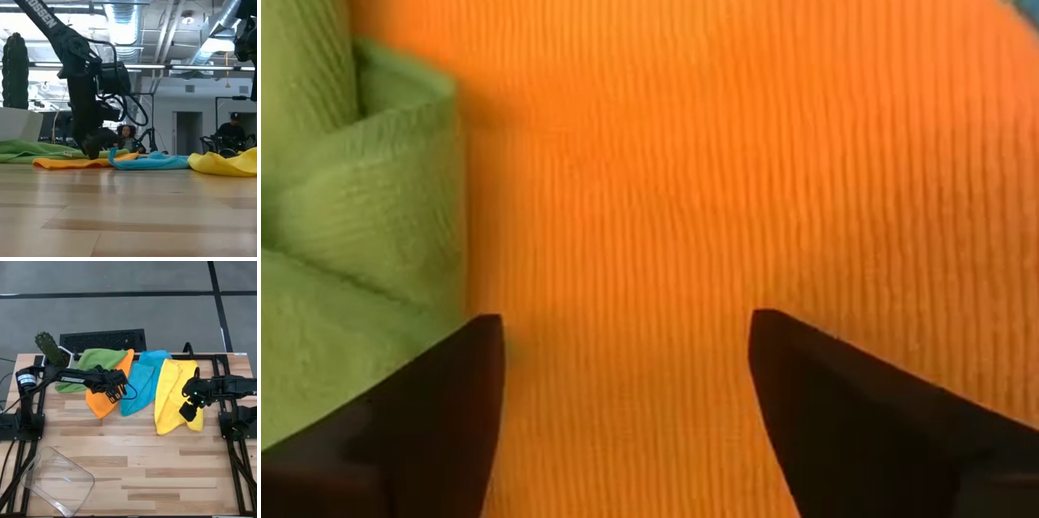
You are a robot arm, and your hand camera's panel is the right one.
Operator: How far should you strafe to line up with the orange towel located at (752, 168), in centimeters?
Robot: 2.4 to the right
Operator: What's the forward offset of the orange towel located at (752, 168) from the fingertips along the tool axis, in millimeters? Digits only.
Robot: 12
